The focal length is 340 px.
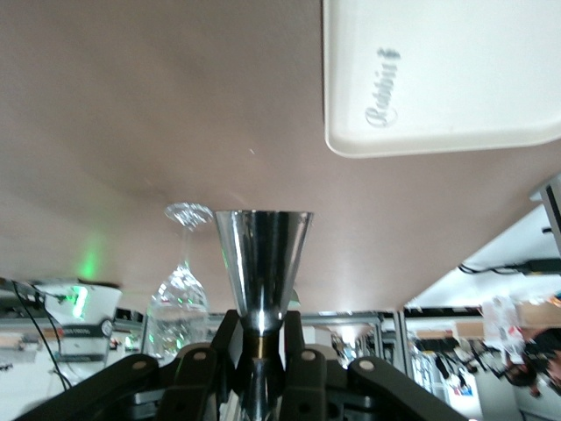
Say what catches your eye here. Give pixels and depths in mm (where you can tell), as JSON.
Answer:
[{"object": "jigger", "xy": [263, 259], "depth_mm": 117}, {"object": "glass", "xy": [180, 294]}]

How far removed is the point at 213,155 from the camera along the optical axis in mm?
357

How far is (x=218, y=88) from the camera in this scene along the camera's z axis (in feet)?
0.876

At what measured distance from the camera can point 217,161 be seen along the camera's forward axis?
0.368 metres

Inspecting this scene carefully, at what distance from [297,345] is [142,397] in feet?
0.180

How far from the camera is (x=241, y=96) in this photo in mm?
276

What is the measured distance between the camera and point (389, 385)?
0.328 feet

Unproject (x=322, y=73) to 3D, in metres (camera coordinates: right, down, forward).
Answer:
(0.029, -0.106, 0.254)

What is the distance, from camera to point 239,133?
32.3 cm

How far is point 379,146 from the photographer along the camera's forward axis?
1.075 feet

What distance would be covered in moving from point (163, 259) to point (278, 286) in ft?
2.186

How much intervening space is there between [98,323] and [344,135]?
36.53 inches

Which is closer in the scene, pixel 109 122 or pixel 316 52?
pixel 316 52

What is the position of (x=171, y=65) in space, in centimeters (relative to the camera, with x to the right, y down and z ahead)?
(-8.2, -10.9, 24.7)

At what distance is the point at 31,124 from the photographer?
1.012 feet

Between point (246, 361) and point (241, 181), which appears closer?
point (246, 361)

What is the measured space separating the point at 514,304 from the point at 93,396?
4.867 ft
